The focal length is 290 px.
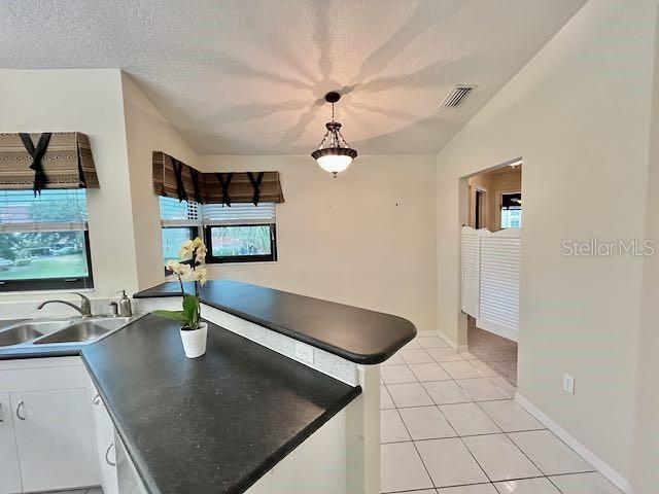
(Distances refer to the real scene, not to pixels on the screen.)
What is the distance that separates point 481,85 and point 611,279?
186 cm

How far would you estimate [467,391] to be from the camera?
2.71m

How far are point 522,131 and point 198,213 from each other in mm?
3597

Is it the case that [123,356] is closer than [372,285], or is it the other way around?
[123,356]

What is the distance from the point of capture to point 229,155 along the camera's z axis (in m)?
3.72

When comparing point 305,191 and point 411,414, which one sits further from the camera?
point 305,191

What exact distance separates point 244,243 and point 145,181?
1.65 meters

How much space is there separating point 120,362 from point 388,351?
124 cm

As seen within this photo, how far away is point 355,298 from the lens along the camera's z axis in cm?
402

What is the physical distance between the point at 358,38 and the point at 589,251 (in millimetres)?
2095

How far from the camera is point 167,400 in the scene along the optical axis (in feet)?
3.36

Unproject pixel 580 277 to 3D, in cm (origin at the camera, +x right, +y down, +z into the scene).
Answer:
(169, 21, 193)

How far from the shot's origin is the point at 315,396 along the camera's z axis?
39.9 inches

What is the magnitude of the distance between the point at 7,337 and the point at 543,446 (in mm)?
3803

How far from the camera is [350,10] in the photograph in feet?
5.89

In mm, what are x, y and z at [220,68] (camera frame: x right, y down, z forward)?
(-835, -1373, 2201)

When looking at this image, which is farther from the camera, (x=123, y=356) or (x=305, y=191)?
(x=305, y=191)

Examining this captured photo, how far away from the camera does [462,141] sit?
130 inches

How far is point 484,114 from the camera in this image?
287 cm

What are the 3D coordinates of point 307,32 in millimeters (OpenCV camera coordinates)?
(-148, -1439, 1920)

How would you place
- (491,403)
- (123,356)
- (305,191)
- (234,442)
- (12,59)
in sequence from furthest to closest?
1. (305,191)
2. (491,403)
3. (12,59)
4. (123,356)
5. (234,442)

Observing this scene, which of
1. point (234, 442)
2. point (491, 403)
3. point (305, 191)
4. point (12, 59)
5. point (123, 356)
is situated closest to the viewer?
point (234, 442)

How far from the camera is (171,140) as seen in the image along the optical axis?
291cm
